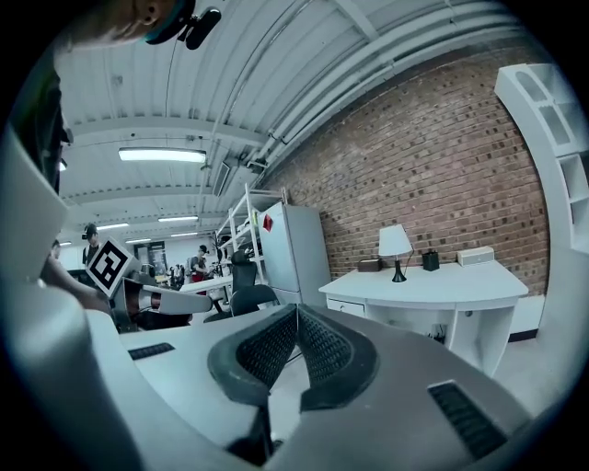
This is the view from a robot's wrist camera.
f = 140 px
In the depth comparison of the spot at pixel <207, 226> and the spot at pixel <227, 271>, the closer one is the spot at pixel <227, 271>.
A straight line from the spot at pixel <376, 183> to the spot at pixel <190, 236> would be 19.8 ft long.
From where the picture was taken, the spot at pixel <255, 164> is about 7.0 ft away.
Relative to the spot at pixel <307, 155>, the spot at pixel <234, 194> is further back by 4.8 ft.
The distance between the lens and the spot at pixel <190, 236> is 15.2 ft.
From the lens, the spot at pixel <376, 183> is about 3.7 ft away.
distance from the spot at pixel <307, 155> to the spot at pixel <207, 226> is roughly 15.8 ft
